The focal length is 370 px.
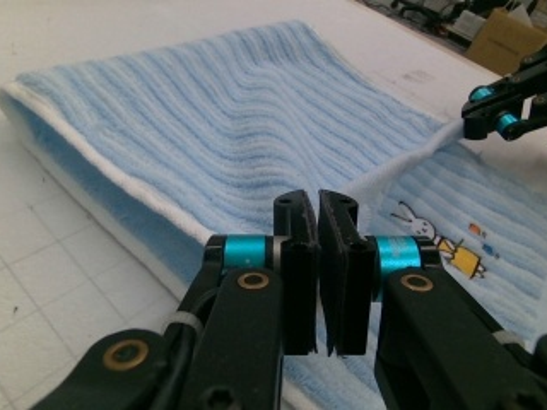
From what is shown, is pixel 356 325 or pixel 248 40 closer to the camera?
pixel 356 325

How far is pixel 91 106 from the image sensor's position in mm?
192

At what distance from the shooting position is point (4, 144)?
0.183 meters

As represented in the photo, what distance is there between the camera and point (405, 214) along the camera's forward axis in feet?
0.738

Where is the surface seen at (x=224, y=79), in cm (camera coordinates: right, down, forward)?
(-3.4, -8.9, 26.1)

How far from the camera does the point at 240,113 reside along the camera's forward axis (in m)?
0.244

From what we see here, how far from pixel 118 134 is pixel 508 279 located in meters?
0.230

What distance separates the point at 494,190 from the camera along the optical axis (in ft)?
0.907

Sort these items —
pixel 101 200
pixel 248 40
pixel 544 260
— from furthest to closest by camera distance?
pixel 248 40 → pixel 544 260 → pixel 101 200

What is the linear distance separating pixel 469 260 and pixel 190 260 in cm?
16.0

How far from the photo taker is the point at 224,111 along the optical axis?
9.51 inches

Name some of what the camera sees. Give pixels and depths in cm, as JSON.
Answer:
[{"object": "towel", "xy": [238, 110], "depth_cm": 24.7}]

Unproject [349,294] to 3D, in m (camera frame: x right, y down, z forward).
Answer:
(0.016, 0.019, 0.077)

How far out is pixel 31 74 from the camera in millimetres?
179

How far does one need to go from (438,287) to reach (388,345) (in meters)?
0.014

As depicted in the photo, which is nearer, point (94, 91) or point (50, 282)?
point (50, 282)

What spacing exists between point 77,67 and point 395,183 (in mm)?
198

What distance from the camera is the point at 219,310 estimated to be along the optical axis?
63 millimetres
